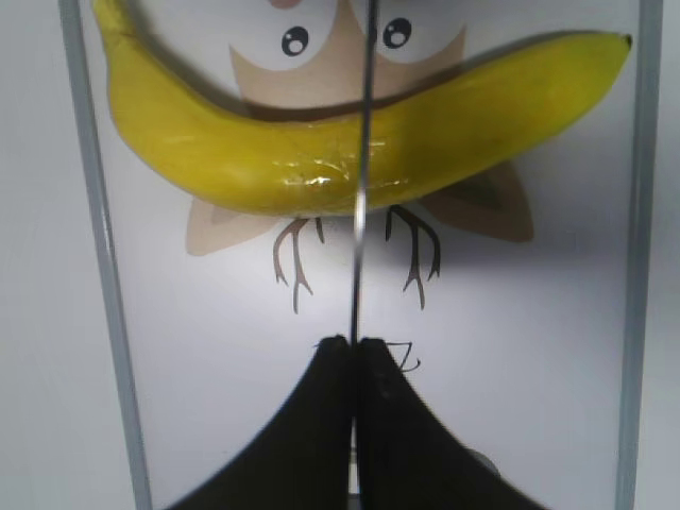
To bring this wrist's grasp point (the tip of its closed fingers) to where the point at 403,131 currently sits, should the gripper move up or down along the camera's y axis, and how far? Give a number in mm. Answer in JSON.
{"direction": "up", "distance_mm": 67}

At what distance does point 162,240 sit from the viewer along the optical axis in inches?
8.58

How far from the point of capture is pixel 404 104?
0.173m

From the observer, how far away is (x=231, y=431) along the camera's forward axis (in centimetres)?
23.6

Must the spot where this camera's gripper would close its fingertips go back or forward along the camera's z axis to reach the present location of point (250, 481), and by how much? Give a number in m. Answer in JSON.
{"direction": "back", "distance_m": 0.054}

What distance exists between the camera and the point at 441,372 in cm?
22.3

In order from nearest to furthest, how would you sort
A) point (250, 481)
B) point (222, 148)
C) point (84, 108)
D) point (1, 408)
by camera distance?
point (250, 481) → point (222, 148) → point (84, 108) → point (1, 408)

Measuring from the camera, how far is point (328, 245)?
0.701 feet

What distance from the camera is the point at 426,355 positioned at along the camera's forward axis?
0.728ft

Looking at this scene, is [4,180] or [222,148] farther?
[4,180]

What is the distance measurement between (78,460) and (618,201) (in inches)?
10.46

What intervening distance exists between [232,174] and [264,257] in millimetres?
51

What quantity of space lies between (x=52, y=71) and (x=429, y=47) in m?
0.149

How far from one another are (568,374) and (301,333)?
0.373 ft

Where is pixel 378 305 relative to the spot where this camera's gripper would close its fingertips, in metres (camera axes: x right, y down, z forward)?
(0.013, -0.004, 0.098)

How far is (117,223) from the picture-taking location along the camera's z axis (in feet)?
0.715

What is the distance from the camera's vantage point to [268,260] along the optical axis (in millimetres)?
217

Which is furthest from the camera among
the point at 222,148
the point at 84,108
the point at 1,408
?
the point at 1,408

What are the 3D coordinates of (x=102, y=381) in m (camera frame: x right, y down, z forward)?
(-0.109, 0.065, 0.239)

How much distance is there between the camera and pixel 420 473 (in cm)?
6.8

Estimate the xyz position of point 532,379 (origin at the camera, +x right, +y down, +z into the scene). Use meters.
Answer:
(0.080, 0.060, 0.221)

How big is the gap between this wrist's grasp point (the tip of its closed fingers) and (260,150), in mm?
87

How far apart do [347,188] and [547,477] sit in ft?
0.526

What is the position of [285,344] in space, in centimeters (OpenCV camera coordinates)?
(-2.5, 4.6, 22.5)

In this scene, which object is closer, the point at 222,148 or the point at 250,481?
the point at 250,481

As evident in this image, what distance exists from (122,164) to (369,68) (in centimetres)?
10.6

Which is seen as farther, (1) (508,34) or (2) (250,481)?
(1) (508,34)
